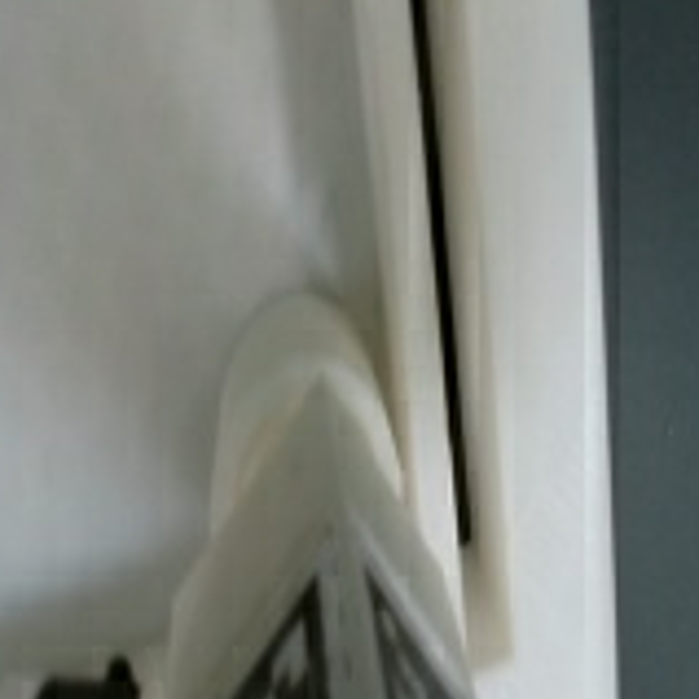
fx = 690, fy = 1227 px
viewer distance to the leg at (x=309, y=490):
8.6 cm
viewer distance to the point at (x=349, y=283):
13.9 cm
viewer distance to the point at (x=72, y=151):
13.0 cm
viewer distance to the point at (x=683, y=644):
16.6 cm
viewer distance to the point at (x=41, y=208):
13.1 cm
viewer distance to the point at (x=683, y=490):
15.9 cm
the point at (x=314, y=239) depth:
13.8 cm
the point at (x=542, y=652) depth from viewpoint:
12.9 cm
